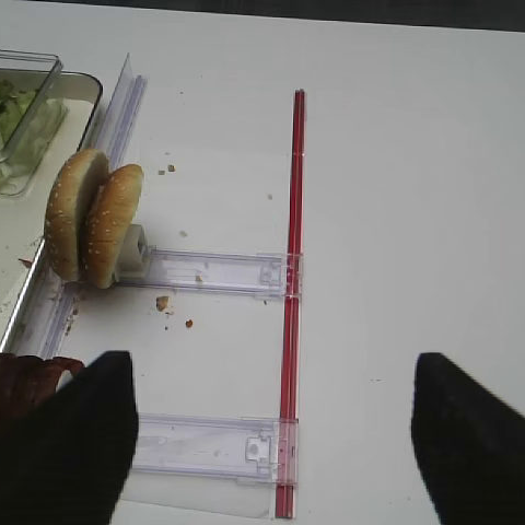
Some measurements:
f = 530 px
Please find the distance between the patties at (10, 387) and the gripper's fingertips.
21.5 cm.

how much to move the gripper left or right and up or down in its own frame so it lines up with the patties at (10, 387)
13.7 cm to the left, then 9.7 cm down.

